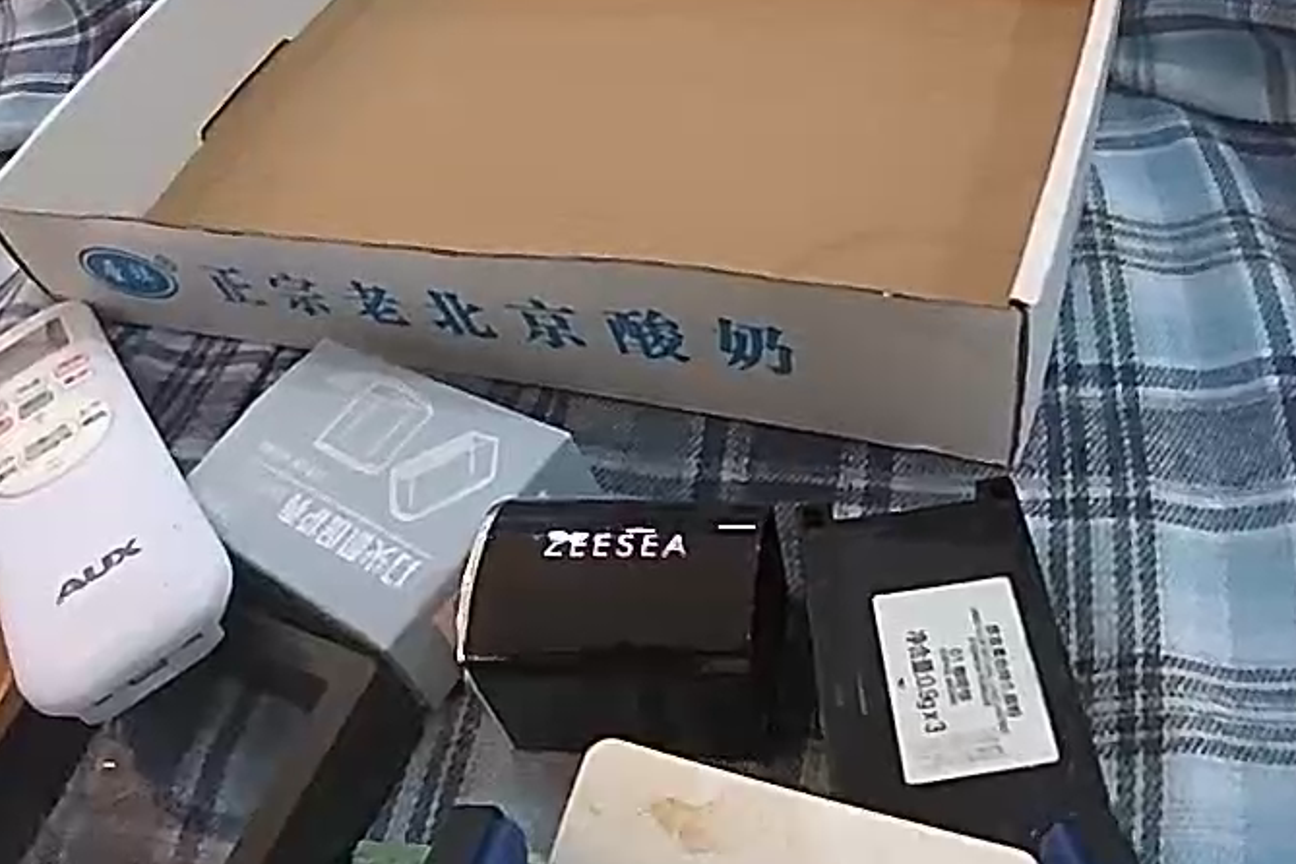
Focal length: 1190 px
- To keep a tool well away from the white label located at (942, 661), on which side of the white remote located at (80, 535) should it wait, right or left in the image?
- Left
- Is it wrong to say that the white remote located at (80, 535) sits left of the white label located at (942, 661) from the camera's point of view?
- No
